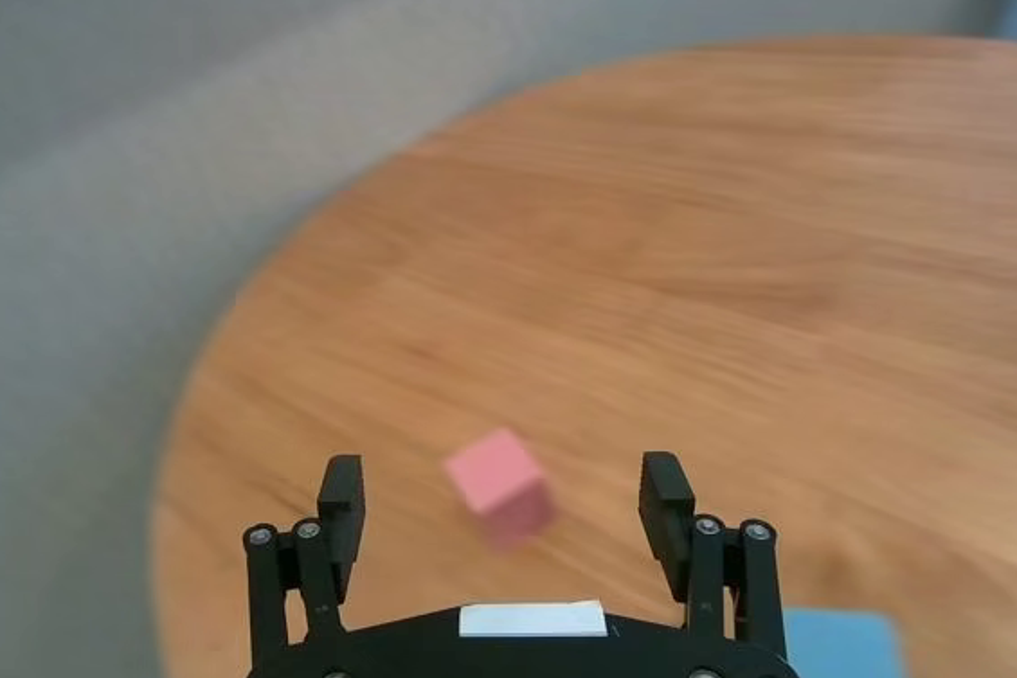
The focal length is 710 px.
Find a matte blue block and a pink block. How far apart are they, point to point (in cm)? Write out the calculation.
Matte blue block: pixel (845, 653), depth: about 19.2 cm
Pink block: pixel (499, 482), depth: about 26.8 cm
Offset in the image plane: about 9.5 cm
Depth offset = 26.8 - 19.2 = 7.6 cm
Straight-line distance = sqrt(offset in the image plane^2 + depth offset^2) = sqrt(9.5^2 + 7.6^2) = 12.2 cm
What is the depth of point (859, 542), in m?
0.245
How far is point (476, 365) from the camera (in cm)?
36.3
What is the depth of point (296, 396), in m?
0.380
